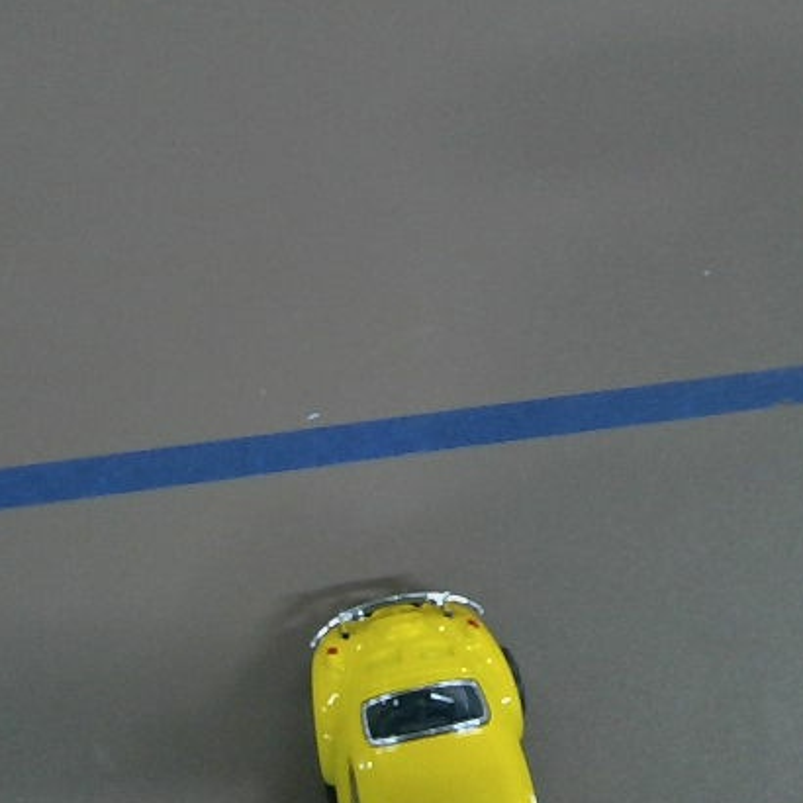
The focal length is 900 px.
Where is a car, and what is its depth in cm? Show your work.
Location: (420, 702)
Endpoints: (324, 778), (522, 748)
Span in the image = sqrt((522 - 324)**2 + (778 - 748)**2) = 200 px
True span ~ 4.2 cm
Depth = focal length * true span / span in the image = 900 * 4.2 / 200 = 18.9 cm
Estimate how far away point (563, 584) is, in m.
0.225
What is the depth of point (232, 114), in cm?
23.9
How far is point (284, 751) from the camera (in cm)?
21.6
